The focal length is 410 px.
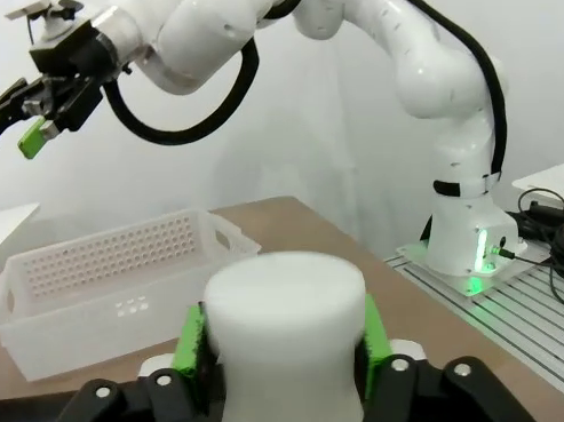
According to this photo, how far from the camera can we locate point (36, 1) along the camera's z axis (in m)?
0.33

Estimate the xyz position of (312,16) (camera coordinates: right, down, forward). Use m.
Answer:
(0.058, -0.346, 0.684)

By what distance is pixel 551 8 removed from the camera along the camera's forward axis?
4.883 ft

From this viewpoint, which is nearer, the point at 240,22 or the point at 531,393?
the point at 531,393

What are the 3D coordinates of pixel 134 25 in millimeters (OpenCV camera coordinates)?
(-174, -220, 437)

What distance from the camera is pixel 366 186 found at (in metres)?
1.53

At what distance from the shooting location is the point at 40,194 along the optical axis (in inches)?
47.57

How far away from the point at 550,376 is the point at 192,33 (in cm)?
61.6

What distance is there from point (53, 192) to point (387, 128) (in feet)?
3.90

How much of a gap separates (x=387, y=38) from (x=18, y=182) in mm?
1190

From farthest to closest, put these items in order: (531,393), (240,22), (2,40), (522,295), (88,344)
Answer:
(2,40) → (522,295) → (240,22) → (88,344) → (531,393)

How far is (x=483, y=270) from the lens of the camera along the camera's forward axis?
68.3 cm

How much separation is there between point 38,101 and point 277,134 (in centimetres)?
103.5

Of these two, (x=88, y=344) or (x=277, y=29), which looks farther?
(x=277, y=29)

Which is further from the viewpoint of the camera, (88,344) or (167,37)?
(167,37)

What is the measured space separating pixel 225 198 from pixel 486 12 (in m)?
1.29

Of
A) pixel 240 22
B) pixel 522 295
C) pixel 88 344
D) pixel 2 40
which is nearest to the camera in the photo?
pixel 88 344

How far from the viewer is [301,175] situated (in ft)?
4.74

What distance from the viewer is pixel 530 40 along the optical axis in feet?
4.95

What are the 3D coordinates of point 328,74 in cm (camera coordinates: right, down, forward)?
(16.2, -46.3, 135.7)

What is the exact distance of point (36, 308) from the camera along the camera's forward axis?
0.47 metres

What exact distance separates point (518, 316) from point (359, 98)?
3.324 feet

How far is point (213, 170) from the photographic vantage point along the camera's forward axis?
4.444 feet
